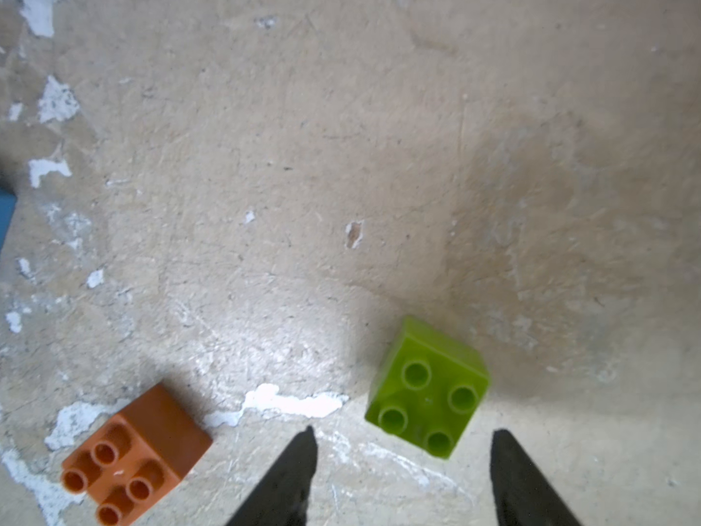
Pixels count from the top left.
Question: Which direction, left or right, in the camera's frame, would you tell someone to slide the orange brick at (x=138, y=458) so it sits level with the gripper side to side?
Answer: Right.

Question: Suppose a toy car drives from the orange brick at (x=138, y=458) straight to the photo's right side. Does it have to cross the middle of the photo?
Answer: Yes.

